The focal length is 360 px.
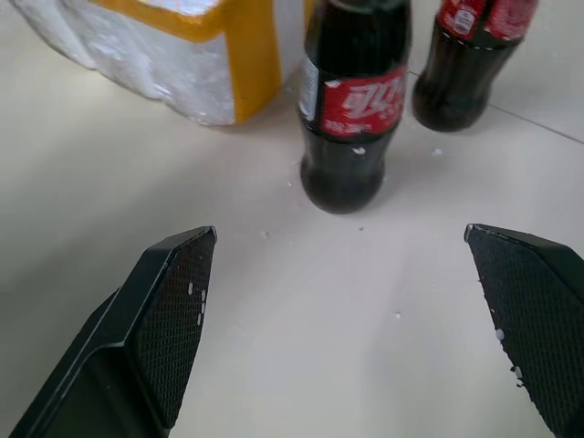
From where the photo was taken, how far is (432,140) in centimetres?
28.5

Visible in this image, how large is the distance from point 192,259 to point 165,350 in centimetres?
2.2

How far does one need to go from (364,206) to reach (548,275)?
0.188 m

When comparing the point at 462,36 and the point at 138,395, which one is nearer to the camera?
the point at 138,395

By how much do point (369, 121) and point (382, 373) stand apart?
0.136m

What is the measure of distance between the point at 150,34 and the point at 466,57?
201mm

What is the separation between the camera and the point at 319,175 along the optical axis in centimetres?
22.9

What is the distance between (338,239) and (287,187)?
5.4cm

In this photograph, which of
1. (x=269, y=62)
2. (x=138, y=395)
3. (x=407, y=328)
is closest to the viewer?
(x=138, y=395)

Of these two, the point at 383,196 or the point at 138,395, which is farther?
the point at 383,196

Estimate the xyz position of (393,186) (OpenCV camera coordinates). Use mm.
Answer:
(78, -23, 264)

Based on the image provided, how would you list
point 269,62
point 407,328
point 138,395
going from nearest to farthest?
point 138,395 → point 407,328 → point 269,62

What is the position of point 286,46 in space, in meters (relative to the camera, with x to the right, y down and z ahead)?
(-0.001, -0.127, 0.266)

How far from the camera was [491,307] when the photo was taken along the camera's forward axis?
0.089 metres

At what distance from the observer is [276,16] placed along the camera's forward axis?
0.236 meters

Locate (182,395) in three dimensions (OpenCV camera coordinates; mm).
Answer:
(-22, 36, 73)

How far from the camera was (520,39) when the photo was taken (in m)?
0.222

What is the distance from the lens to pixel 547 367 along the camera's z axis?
69 mm

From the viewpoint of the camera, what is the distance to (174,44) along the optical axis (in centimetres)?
21.5

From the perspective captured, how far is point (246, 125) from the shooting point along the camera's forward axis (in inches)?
11.56

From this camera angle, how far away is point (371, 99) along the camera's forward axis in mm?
168

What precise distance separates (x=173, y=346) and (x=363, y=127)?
0.473 feet

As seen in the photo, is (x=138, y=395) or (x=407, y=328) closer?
(x=138, y=395)
